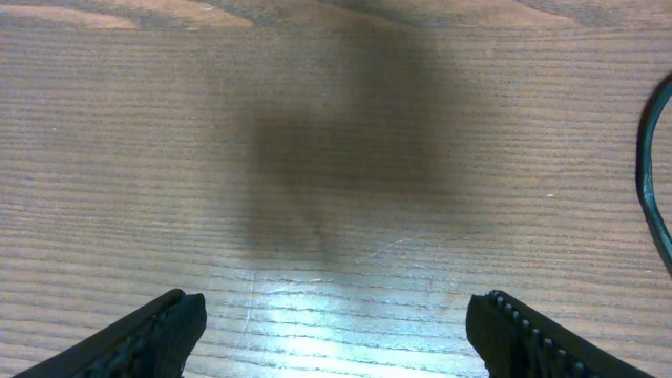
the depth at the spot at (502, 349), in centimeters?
8.7 cm.

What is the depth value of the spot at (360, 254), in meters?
0.167 m.

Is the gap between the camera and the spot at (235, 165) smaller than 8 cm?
No.

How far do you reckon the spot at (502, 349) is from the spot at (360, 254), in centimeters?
8.7 cm.

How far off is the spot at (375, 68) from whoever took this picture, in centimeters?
17.0 cm.

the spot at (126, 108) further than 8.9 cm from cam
Yes.

